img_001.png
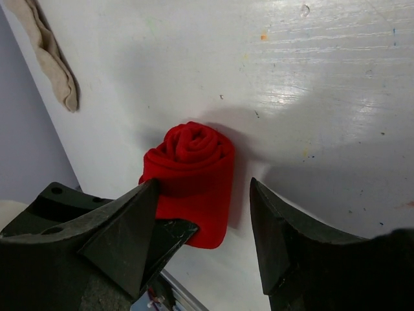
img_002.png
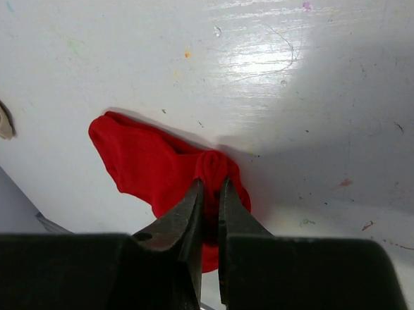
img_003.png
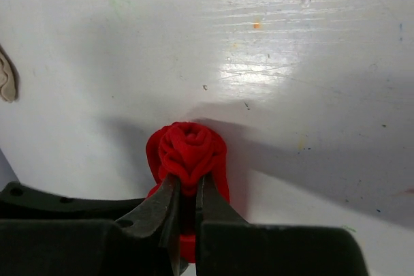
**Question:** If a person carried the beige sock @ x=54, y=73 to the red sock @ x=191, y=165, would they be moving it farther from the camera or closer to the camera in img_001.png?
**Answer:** closer

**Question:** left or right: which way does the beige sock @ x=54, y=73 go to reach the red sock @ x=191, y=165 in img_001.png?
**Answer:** right

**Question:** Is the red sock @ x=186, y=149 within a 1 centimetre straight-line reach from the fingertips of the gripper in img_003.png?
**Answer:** No

